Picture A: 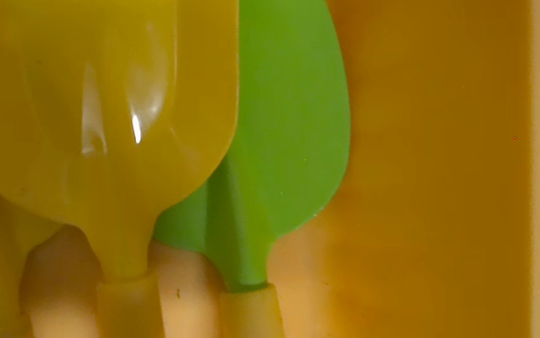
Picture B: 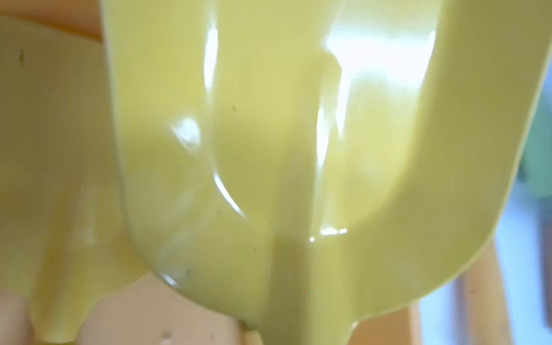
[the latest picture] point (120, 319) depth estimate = 6.3 inches
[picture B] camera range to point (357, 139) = 3.6 inches
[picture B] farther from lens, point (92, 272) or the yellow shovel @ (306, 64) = Point (92, 272)
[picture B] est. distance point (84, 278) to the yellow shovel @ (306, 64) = 4.7 inches
